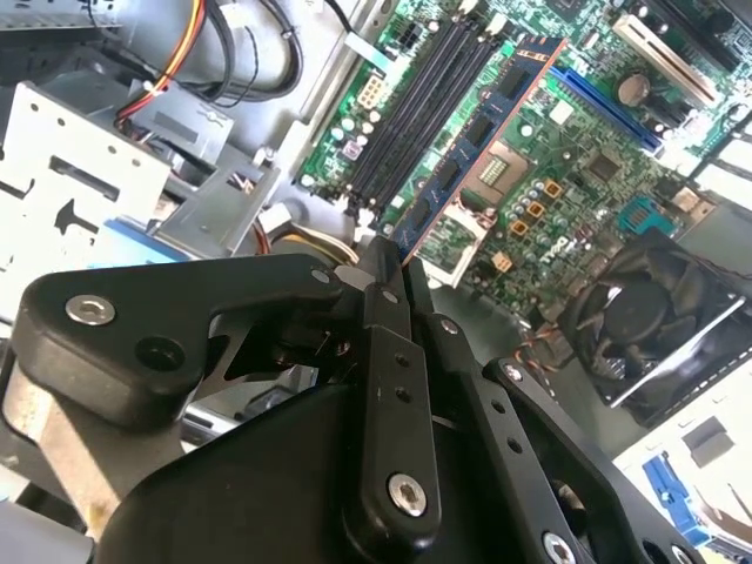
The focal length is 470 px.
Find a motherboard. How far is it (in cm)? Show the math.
Position in the image: (593, 163)
Endpoints: (386, 27), (702, 217)
Apparent size = sqrt((702 - 386)^2 + (217 - 27)^2) = 369 px
Physical size: about 25.0 cm
Distance = focal length * physical size / apparent size = 470 * 25.0 / 369 = 31.8 cm
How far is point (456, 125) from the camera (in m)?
0.325
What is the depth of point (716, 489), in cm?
38.7
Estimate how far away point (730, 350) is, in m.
0.244
